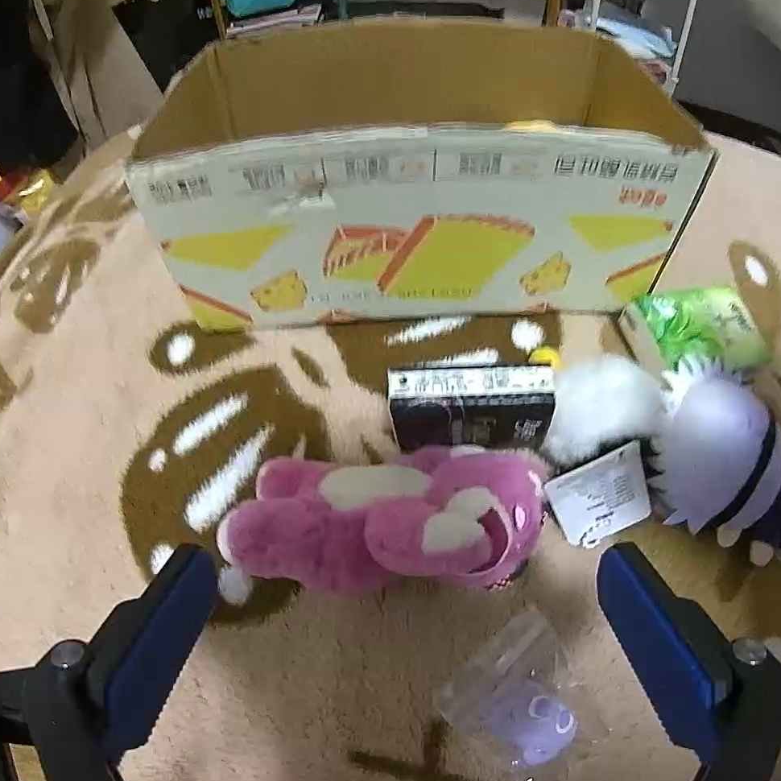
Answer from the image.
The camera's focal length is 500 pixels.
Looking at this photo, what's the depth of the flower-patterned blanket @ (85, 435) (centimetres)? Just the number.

23.1

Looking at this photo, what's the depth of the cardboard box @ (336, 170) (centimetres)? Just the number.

16.5

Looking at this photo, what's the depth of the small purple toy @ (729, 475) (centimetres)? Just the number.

17.5

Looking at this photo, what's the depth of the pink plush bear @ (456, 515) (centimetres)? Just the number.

15.4

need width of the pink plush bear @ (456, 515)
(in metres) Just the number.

0.044

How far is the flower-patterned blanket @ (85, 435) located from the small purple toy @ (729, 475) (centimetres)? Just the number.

31.6

